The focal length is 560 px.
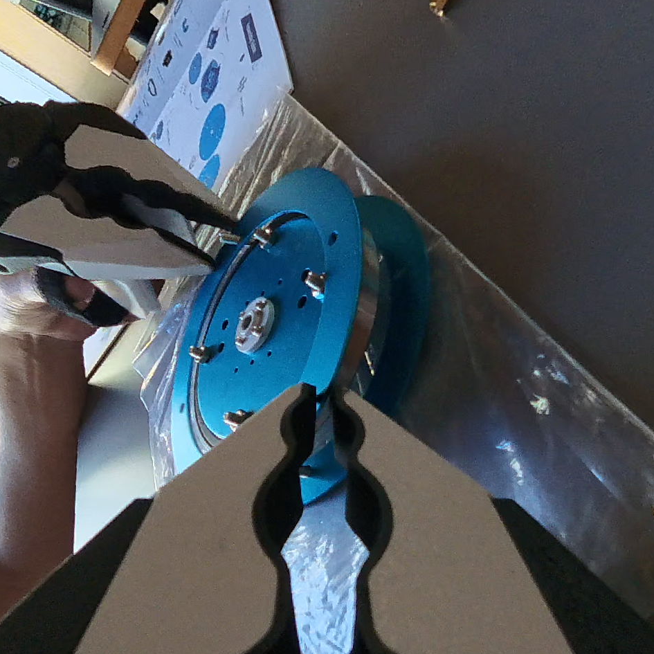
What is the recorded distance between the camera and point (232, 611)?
2.70 inches

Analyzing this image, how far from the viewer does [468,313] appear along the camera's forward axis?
16.1 centimetres

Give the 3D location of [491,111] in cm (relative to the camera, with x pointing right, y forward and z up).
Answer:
(5.1, 19.2, 6.3)

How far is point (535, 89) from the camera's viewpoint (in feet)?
0.59

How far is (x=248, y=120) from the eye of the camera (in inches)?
14.40

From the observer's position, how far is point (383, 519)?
0.288ft

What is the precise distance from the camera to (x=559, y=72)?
0.577ft

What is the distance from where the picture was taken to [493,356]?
0.15 meters

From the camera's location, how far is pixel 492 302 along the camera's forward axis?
156 millimetres

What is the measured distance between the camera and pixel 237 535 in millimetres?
83
